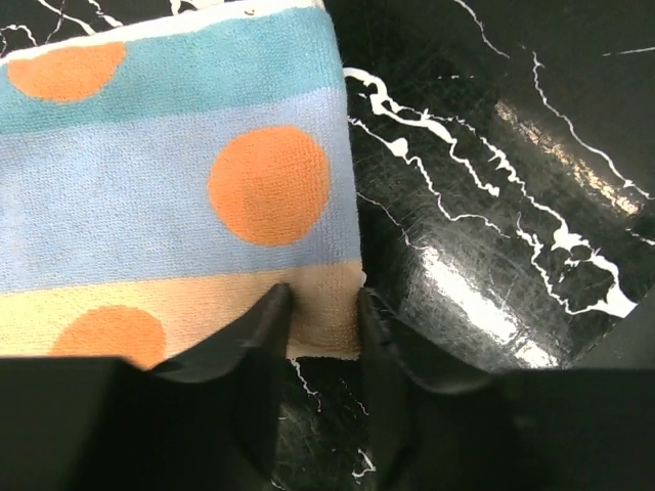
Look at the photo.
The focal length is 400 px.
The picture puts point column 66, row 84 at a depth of 0.143 m.
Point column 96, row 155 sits 0.147 m from the camera.
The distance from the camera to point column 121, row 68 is 0.143 m.
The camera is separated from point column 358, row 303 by 0.144 m.
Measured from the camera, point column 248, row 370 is 0.084 m away.
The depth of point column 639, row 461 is 0.029 m.
